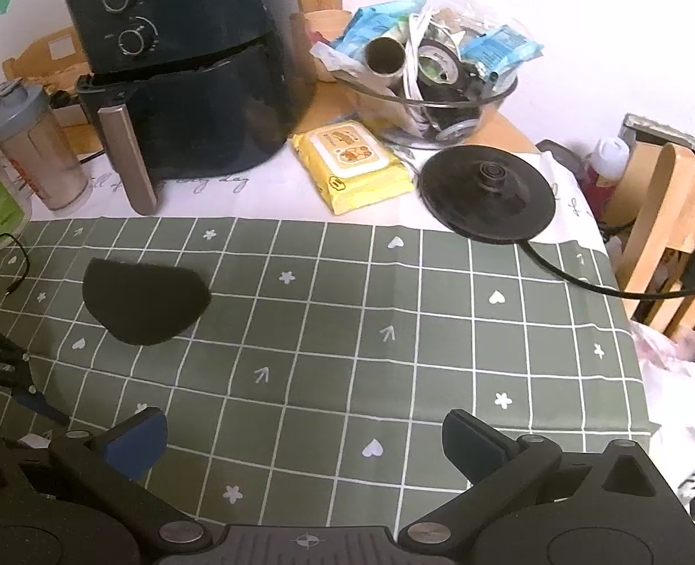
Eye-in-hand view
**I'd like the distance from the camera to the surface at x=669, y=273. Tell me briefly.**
Maybe 37.6 cm.

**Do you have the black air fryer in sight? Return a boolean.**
True

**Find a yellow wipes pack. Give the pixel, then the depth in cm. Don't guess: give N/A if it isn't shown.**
x=352, y=168, 42.1 cm

